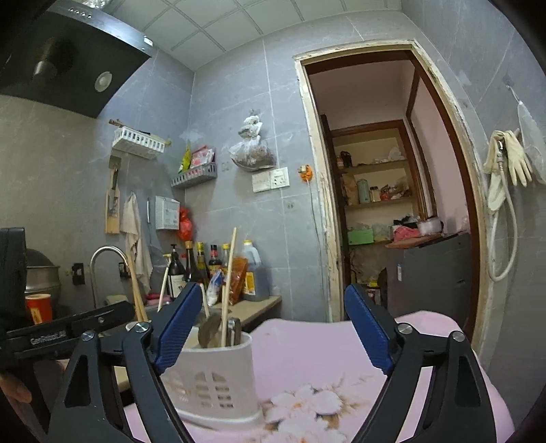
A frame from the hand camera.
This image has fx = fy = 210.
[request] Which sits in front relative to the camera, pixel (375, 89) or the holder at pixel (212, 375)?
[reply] holder at pixel (212, 375)
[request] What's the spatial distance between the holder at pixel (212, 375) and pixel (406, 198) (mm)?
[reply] 2128
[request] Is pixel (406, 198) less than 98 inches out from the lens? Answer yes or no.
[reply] Yes.
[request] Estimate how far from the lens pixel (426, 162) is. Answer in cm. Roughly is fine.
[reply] 143
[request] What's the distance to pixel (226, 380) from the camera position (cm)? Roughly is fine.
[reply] 17
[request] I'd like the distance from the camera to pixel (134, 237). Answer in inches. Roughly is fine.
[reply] 30
